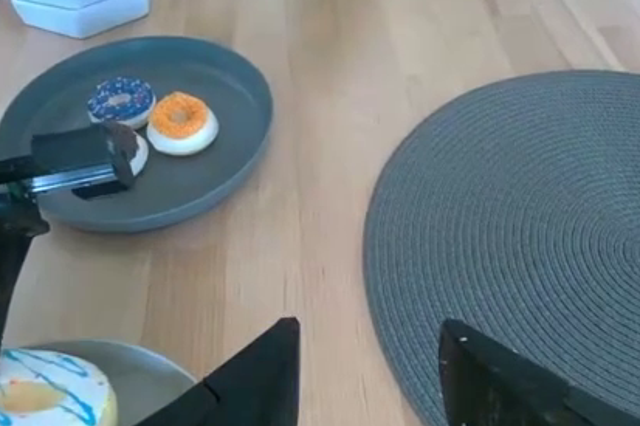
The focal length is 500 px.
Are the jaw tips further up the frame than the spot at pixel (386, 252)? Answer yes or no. No.
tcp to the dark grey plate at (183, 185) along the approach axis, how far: Approx. 24.8cm.
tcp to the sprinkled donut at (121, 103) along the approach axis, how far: Approx. 29.4cm.
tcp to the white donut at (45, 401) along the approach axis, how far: Approx. 8.3cm.
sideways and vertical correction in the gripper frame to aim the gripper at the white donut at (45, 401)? 13.2cm to the left, then 7.2cm down.
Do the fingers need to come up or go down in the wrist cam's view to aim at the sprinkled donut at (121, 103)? Up.
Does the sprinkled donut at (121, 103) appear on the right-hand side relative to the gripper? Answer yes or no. No.
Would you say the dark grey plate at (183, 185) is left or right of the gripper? Left.
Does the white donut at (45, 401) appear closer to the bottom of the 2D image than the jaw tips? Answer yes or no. Yes.
